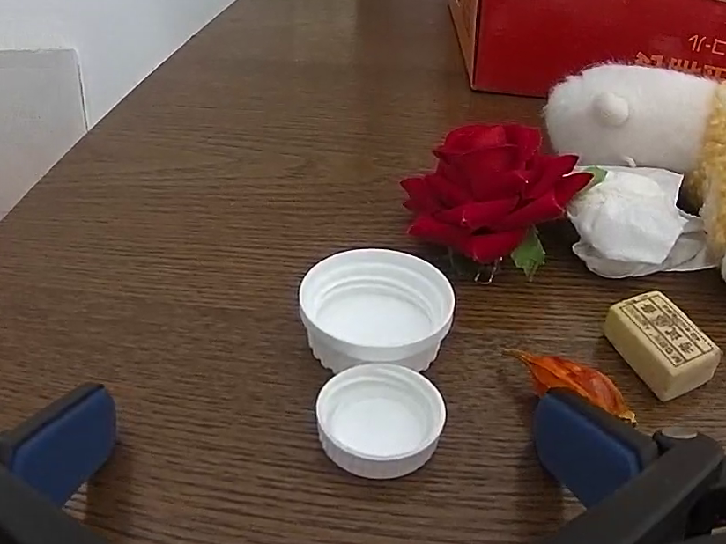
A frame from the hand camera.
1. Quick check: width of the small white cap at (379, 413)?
3.0 cm
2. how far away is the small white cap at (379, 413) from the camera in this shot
15.2 cm
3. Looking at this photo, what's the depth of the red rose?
20.1 cm
